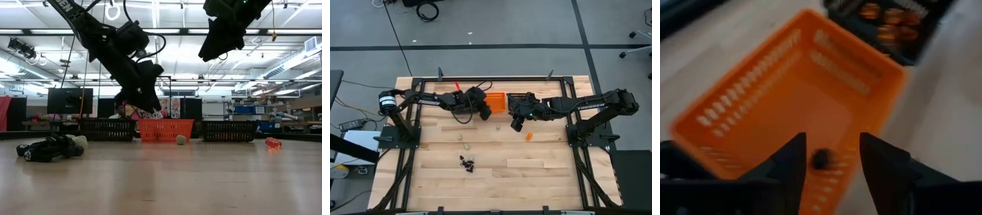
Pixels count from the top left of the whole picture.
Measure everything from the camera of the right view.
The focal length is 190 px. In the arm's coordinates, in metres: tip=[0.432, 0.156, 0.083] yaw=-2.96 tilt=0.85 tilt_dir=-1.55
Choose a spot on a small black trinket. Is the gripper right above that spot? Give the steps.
Small black trinket: at (820, 159)
Where the gripper would land: (818, 166)
Offset right in the picture ≈ 0.001 m
Offset up in the picture ≈ 0.005 m
Picture right, in the arm's axes = (cos(yaw), sin(yaw)) = (cos(-2.96), sin(-2.96)) = (-0.984, -0.181)
Picture up, in the arm's axes = (-sin(yaw), cos(yaw)) = (0.181, -0.984)
Move = offset right · picture right + offset up · picture up = 0.001 · (-0.984, -0.181) + 0.005 · (0.181, -0.984) = (0.000, -0.005) m
New position = tip + move = (0.432, 0.156) + (0.000, -0.005) = (0.432, 0.151) m
Distance to move = √(0.000² + (-0.005)²) = 0.005 m
Lined up (within 0.02 m)? 0.005 < 0.02, so yes
